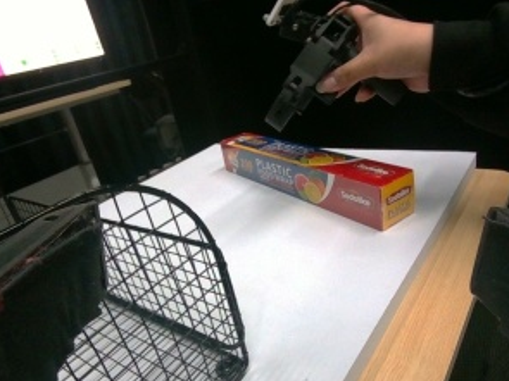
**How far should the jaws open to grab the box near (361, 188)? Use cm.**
Looks like 7.0 centimetres.

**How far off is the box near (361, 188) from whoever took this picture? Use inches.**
Somewhere near 15.3 inches.

